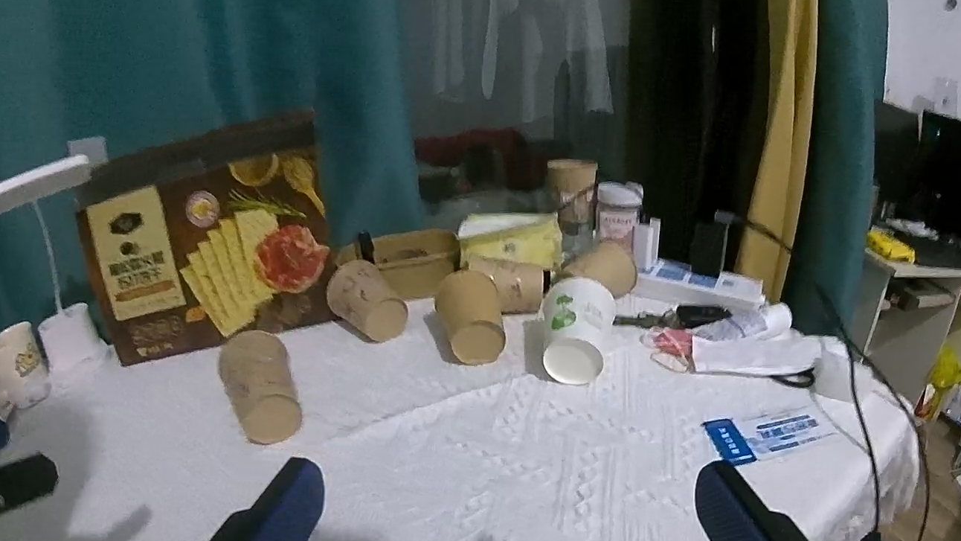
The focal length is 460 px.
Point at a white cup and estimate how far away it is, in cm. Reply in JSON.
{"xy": [576, 309], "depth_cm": 40.5}
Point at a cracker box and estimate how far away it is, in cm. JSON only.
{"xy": [204, 235], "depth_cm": 43.3}
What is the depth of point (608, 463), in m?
0.322
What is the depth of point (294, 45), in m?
0.468
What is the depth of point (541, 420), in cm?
36.8
